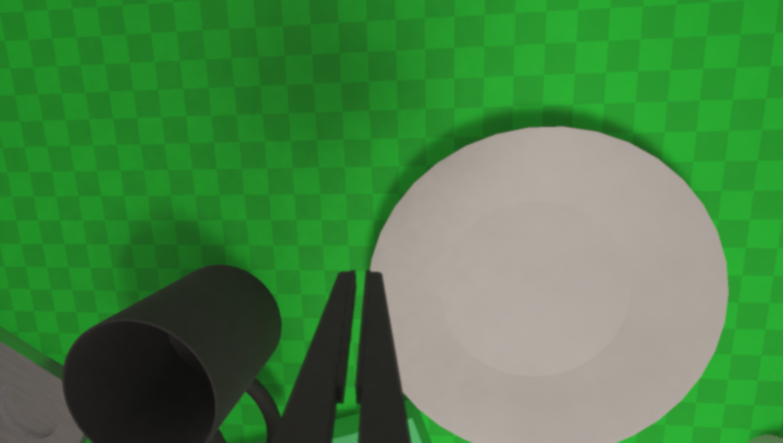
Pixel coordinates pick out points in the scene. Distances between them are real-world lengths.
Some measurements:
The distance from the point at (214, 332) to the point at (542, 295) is 18 cm.
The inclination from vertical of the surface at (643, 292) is 67°.
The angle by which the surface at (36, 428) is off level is 0°.
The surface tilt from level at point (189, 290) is 89°.
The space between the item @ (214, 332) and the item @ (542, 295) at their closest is 6 cm.
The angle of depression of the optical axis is 76°.
